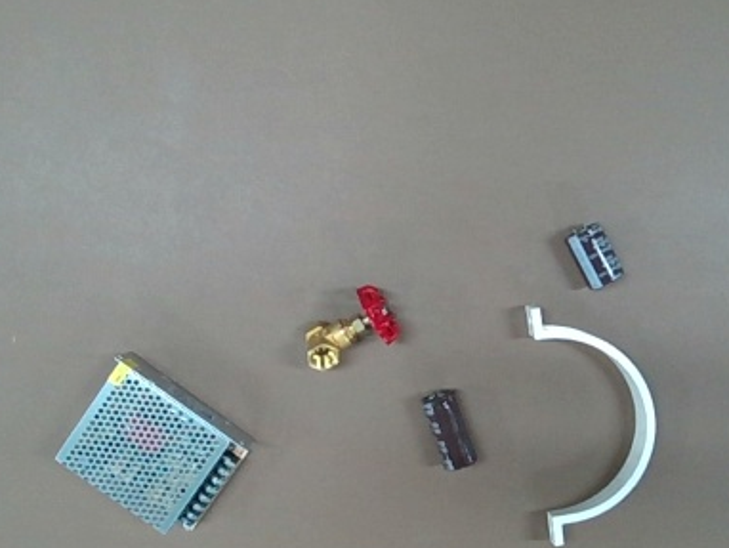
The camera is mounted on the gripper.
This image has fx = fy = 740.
the point at (691, 128) depth estimate: 24 in
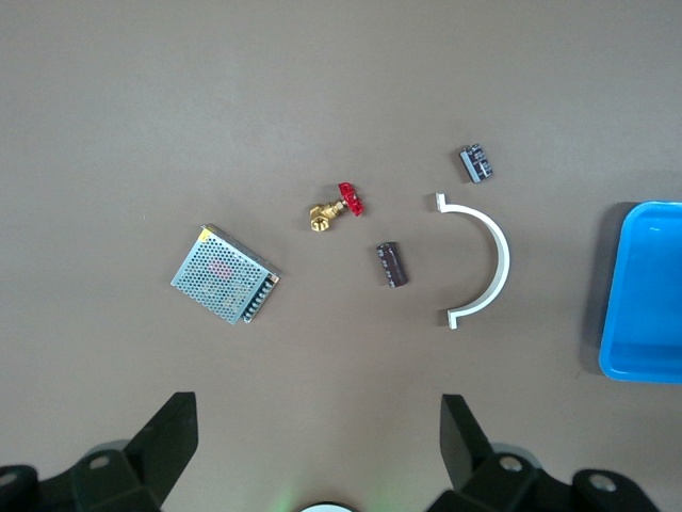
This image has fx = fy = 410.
the point at (467, 161) depth estimate: 22 in
